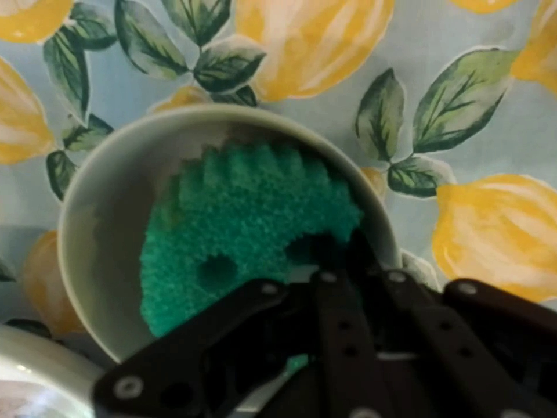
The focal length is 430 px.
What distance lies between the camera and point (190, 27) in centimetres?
20.8

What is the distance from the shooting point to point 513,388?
77 millimetres

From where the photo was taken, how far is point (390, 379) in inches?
3.52

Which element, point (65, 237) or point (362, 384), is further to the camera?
point (65, 237)

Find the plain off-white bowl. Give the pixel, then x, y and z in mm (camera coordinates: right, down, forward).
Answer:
[76,232], at (-92, 11, 190)

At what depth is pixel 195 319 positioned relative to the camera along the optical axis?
0.105 meters

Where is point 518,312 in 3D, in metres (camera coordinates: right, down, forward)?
(0.061, 0.026, 0.111)

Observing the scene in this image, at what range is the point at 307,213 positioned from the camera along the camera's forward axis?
0.519 ft

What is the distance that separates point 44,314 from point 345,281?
0.799 ft

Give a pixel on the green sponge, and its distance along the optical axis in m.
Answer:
(239, 215), 0.157 m

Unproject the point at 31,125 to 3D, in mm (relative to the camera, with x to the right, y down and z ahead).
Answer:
(-139, -47, 235)

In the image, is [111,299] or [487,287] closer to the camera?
[487,287]

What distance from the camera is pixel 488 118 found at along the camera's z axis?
21.1 centimetres

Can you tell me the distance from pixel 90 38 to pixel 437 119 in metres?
0.180

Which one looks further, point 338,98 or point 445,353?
point 338,98

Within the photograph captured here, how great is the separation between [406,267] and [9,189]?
0.239 meters

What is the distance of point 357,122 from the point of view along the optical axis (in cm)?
21.8

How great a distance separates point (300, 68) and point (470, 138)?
0.091m

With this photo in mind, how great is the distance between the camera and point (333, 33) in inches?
7.99
